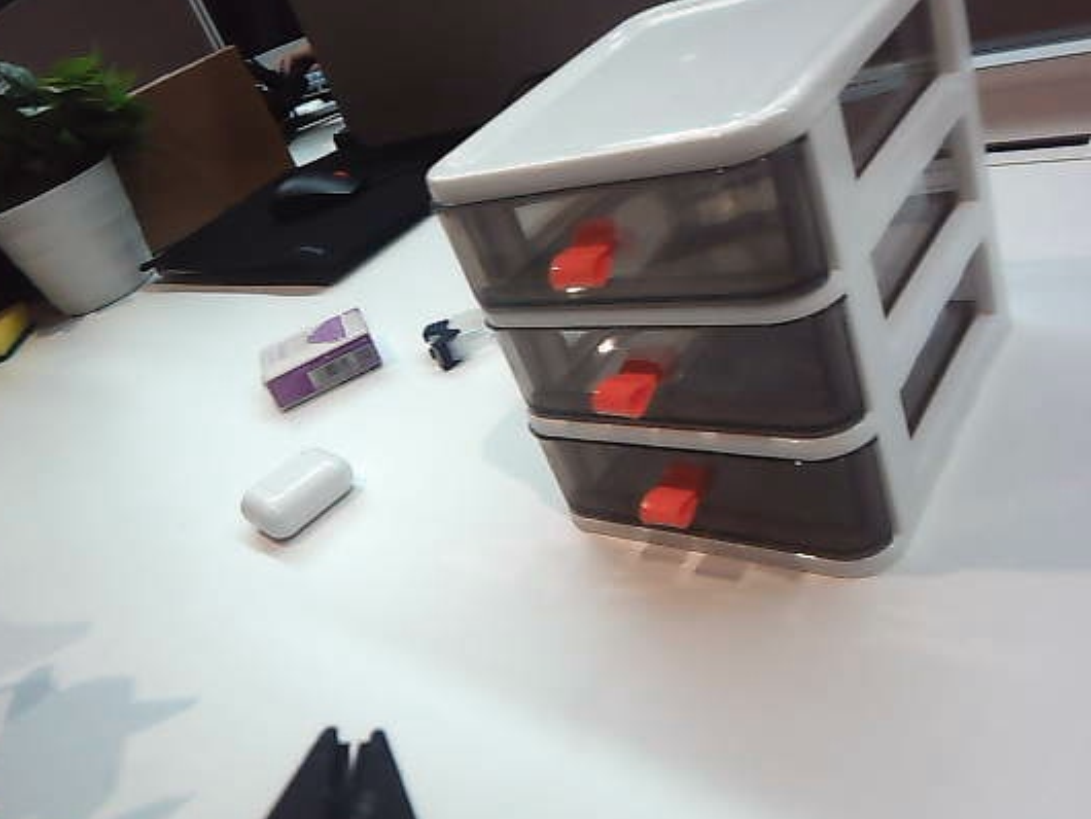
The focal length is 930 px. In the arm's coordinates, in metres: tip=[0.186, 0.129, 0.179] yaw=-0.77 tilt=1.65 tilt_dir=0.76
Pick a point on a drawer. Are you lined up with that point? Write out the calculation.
Drawer: pixel (824, 509)
Going straight down, the gripper lands: below the picture
Offset right in the picture ≈ 0.090 m
Offset up in the picture ≈ 0.190 m
Picture right, in the arm's axes = (cos(yaw), sin(yaw)) = (cos(-0.77), sin(-0.77)) = (0.718, -0.696)
Picture up, in the arm's axes = (-sin(yaw), cos(yaw)) = (0.696, 0.718)
Move = offset right × picture right + offset up × picture up = 0.090 × (0.718, -0.696) + 0.190 × (0.696, 0.718) = (0.197, 0.074) m
Target = tip + move = (0.186, 0.129) + (0.197, 0.074) = (0.383, 0.203) m
Length of the move = √(0.197² + 0.074²) = 0.210 m
Lined up (within 0.02 m)? 0.210 ≥ 0.02, so no
